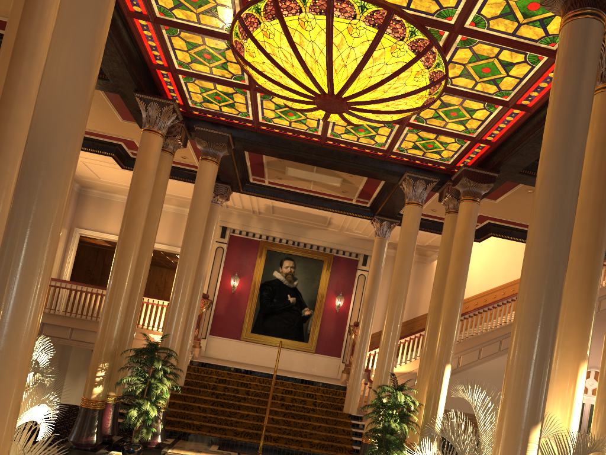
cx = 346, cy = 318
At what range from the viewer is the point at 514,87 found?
22.7 ft

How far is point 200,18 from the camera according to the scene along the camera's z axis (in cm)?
659

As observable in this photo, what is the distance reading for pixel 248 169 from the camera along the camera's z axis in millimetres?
12005

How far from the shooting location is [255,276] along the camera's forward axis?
17.4 meters

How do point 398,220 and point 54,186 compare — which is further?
point 398,220

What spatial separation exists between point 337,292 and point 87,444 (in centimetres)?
1078

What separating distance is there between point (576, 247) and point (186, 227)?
6.75m

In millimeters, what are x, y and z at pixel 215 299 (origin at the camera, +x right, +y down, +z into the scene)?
(-4285, -658, 17132)

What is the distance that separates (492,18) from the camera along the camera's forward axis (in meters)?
5.68

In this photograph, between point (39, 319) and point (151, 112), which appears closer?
point (39, 319)

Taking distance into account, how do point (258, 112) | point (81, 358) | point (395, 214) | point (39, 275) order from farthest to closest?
point (81, 358) → point (395, 214) → point (258, 112) → point (39, 275)

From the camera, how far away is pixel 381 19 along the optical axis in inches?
227

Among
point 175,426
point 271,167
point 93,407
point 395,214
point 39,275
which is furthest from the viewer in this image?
point 395,214

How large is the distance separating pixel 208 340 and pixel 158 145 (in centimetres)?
940

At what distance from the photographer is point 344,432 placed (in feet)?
39.3

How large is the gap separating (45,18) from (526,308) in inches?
195

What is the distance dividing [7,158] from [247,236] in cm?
1304

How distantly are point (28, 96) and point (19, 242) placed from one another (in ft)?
5.91

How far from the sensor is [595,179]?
16.8ft

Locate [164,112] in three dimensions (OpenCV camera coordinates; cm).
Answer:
(-300, -339, 846)

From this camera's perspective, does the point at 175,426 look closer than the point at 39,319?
No

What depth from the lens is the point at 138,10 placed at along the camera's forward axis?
263 inches

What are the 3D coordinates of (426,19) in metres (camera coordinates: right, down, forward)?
(0.90, -3.41, 5.86)
